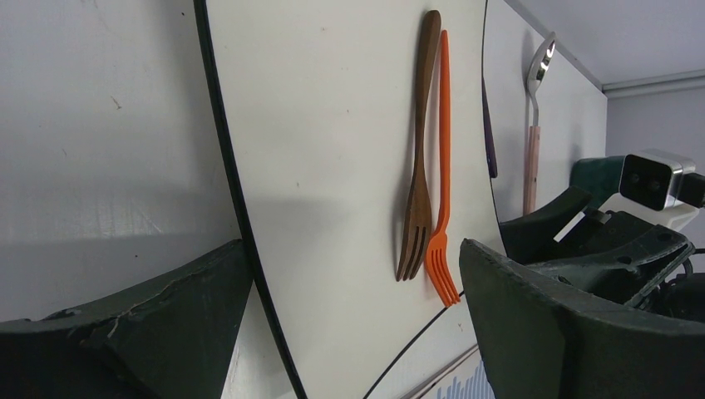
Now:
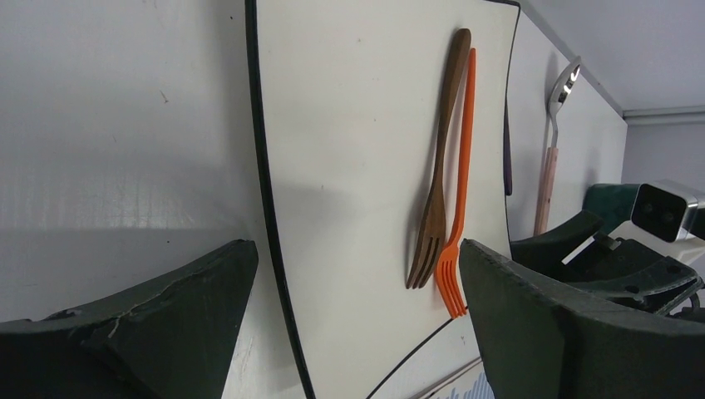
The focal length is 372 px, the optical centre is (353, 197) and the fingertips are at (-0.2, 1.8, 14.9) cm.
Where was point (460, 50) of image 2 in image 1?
[430, 33]
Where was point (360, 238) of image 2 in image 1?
[344, 235]
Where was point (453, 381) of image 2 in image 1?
[454, 369]
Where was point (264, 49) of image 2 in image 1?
[220, 44]
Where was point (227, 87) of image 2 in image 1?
[185, 89]
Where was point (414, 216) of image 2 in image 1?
[398, 207]
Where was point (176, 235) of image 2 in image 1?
[144, 248]
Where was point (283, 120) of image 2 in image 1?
[249, 121]
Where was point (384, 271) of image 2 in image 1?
[373, 268]
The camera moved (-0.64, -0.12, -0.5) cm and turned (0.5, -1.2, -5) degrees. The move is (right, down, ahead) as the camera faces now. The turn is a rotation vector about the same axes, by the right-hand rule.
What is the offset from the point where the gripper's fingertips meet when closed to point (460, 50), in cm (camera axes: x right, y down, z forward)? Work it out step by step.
Same point in image 1: (430, 33)
Lens distortion: small
Without the rotation = (430, 33) rotated by (-0.5, 1.2, 5) degrees = (452, 44)
Parallax in x = 452 - 460 = -8 px, too small to triangulate
Depth by eye ≈ 24.3 cm
Right of the camera = (x - centre x) · depth / focal length = (460 - 353) · 24.3 / 372 = 7.0 cm
Down from the camera = (y - centre y) · depth / focal length = (50 - 197) · 24.3 / 372 = -9.6 cm
Offset = (right, down, depth) - fingertips = (7.0, -9.6, 24.3) - (-0.2, 1.8, 14.9) = (7.2, -11.4, 9.4) cm
Between the fingers? no
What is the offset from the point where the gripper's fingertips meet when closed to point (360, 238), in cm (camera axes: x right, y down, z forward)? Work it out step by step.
Same point in image 1: (344, 235)
Lens distortion: small
Without the rotation = (344, 235) rotated by (-0.5, 1.2, 5) degrees = (348, 238)
Parallax in x = 348 - 360 = -12 px
Pixels from centre = 348 - 353 = -5 px
Depth = (focal length · move right - pixels from centre · move ahead) / parallax = (372 · (-0.64) - (-5) · (-0.5)) / (-12) = (-238.08 - 2.5) / (-12) = -240.58 / (-12) = 20.0 cm
Right of the camera = (x - centre x) · depth / focal length = (360 - 353) · 20.0 / 372 = 0.4 cm
Down from the camera = (y - centre y) · depth / focal length = (238 - 197) · 20.0 / 372 = 2.2 cm
Offset = (right, down, depth) - fingertips = (0.4, 2.2, 20.0) - (-0.2, 1.8, 14.9) = (0.6, 0.4, 5.1) cm
Between the fingers? no
